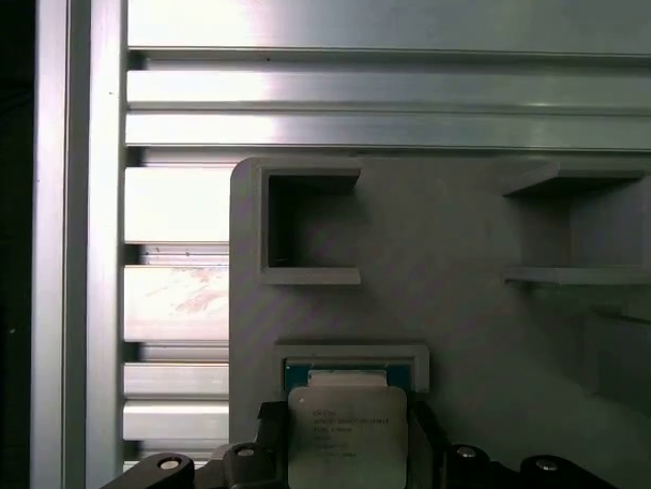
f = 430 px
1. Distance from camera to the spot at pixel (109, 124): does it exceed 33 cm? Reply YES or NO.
NO.
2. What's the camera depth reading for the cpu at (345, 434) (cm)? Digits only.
15
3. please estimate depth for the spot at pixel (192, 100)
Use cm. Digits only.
17
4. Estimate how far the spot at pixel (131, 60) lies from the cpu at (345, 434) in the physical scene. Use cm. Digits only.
17
